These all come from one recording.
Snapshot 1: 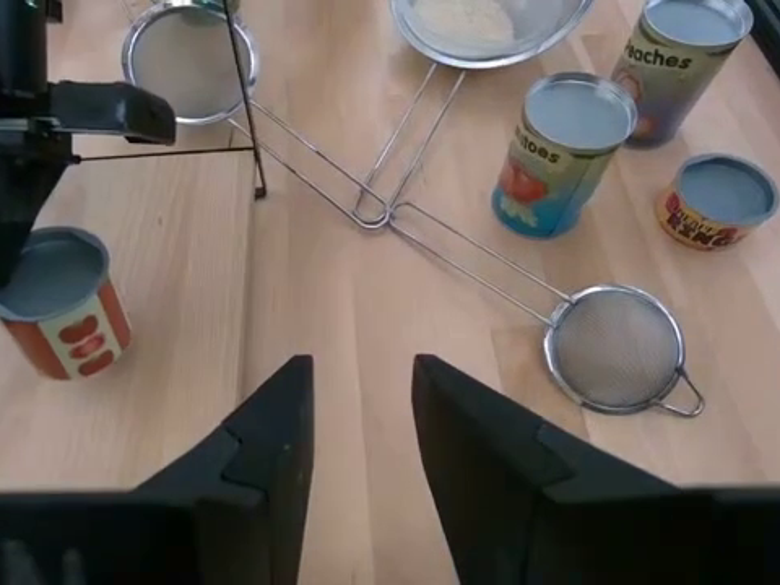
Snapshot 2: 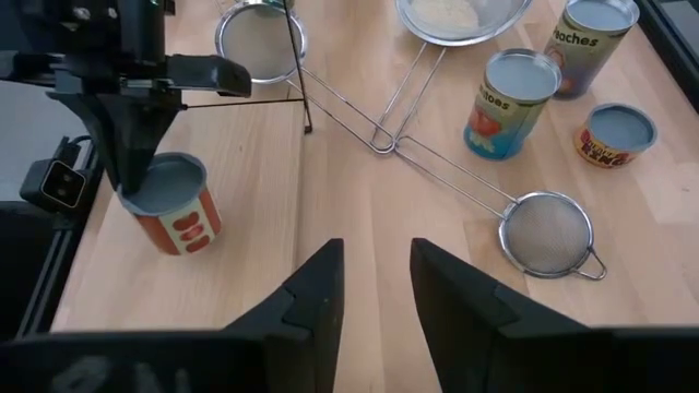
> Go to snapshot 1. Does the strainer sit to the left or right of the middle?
Right
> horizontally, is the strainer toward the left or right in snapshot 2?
Right
